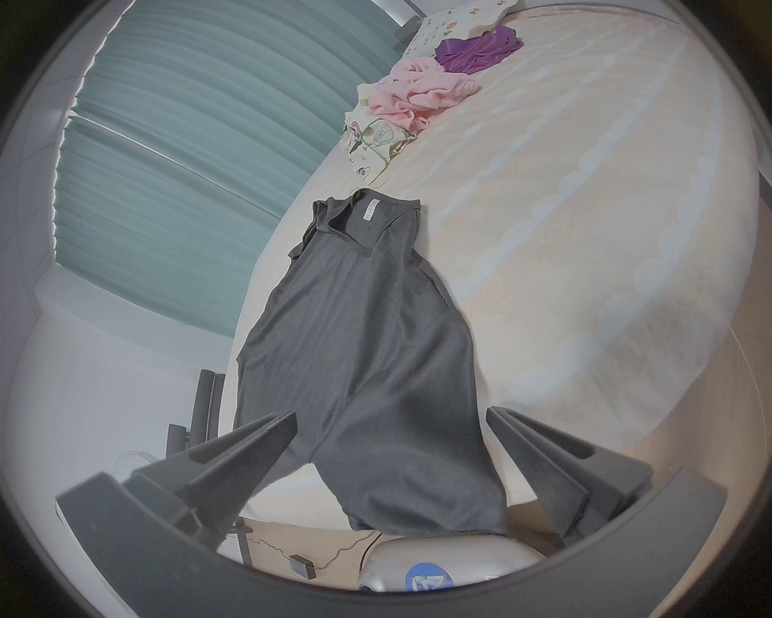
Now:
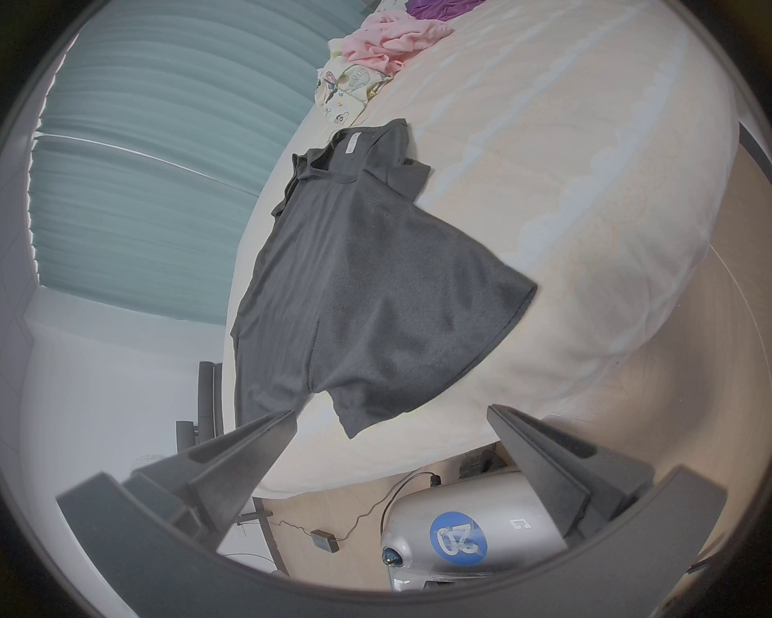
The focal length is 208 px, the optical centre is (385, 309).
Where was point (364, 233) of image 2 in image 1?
[371, 328]
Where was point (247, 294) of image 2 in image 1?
[257, 326]
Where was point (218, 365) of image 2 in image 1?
[220, 375]
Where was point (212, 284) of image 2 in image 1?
[223, 296]
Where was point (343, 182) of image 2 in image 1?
[358, 252]
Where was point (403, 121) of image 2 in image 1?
[418, 206]
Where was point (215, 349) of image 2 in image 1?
[218, 360]
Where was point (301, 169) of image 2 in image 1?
[320, 219]
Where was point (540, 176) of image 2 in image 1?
[540, 318]
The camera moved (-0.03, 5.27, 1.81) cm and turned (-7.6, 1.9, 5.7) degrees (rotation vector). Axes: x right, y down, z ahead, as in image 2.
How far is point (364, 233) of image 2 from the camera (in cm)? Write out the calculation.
Match in image 1: (371, 328)
Lens distortion: small
Corrected for the turn = (371, 328) rotated by (7.6, -1.9, -5.7) degrees = (365, 302)
Shift in y = 302 - 233 = 69 px
Pixels from centre = 302 - 309 = -7 px
Depth = (focal length * move down - pixels from centre * move ahead) / shift = (208 * 5.27 - (-7) * 1.81) / 69 = (1096.16 - (-12.67)) / 69 = 1108.83 / 69 = 16.1 cm
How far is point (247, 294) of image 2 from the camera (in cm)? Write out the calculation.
Match in image 1: (257, 326)
Lens distortion: too large to triangulate
Estimated depth: about 47.6 cm
